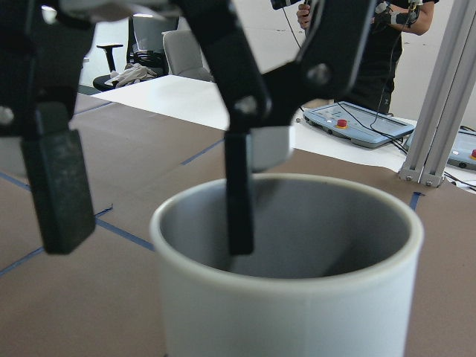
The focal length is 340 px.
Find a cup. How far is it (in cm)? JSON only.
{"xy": [323, 288], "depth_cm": 8.2}
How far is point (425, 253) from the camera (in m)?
0.46
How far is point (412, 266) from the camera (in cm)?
10.0
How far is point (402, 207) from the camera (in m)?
0.11
